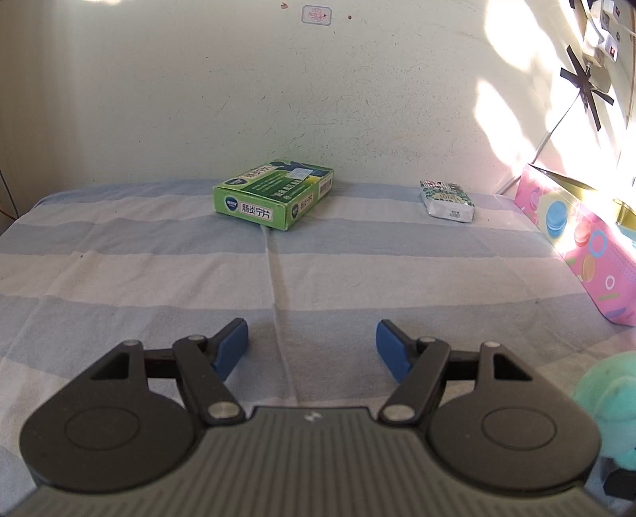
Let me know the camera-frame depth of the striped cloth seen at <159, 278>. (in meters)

0.194 meters

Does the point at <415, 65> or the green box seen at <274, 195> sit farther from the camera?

the point at <415, 65>

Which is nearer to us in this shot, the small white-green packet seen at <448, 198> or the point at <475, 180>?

the small white-green packet seen at <448, 198>

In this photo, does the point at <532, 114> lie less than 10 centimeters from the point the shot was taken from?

no

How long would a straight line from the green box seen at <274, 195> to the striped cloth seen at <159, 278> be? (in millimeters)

118 millimeters

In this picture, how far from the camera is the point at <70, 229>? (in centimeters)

24.2 centimeters

